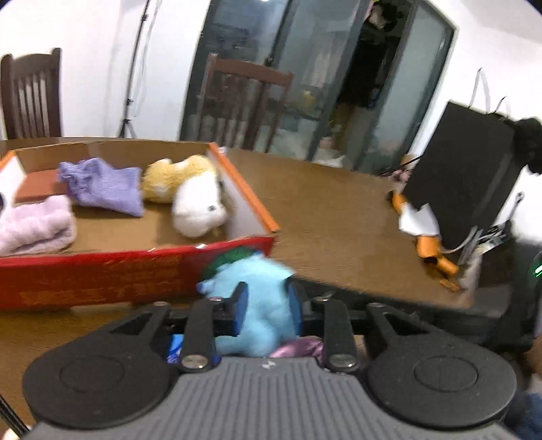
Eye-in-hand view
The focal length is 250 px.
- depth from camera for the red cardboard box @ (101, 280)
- Estimated at 0.157 meters.
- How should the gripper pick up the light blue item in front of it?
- Close the fingers gently around its sides, since it looks soft, and lift it straight up.
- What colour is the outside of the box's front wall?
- Dark red
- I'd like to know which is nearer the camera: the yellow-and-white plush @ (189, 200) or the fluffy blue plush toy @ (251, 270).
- The fluffy blue plush toy, I think.
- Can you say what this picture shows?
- A dark gripper reaches over a wooden table towards a light blue, soft-looking item, with an open red-sided box of bundled items behind it and chairs and tall windows in the background.
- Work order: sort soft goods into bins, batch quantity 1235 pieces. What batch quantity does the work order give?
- The work order gives a batch quantity of 1235 pieces.
